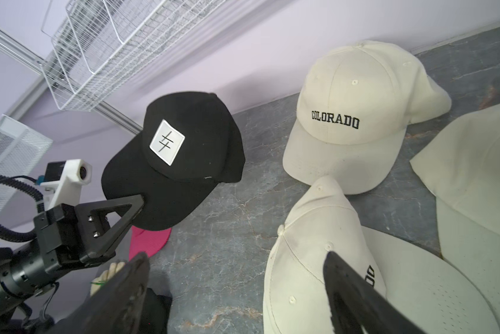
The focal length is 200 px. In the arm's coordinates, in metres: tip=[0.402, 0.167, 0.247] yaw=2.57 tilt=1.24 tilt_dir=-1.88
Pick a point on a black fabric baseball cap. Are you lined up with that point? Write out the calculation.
Black fabric baseball cap: pixel (184, 154)
Where the gripper would land if lowered straight down: (349, 303)
Error right in the image: about -0.122 m
Error up in the image: about 0.150 m
Image right, in the arm's axes = (cos(yaw), sin(yaw)) = (cos(2.57), sin(2.57)) = (-0.841, 0.541)
Image up, in the arm's axes = (-sin(yaw), cos(yaw)) = (-0.541, -0.841)
Move = error right * image right + error up * image up = -0.122 * (-0.841, 0.541) + 0.150 * (-0.541, -0.841) = (0.021, -0.192) m
Goal = tip + move = (0.402, 0.167) + (0.021, -0.192) = (0.423, -0.025) m
Distance to move = sqrt(0.021^2 + (-0.192)^2) = 0.193 m
Lined up (within 0.02 m)? 0.193 >= 0.02, so no
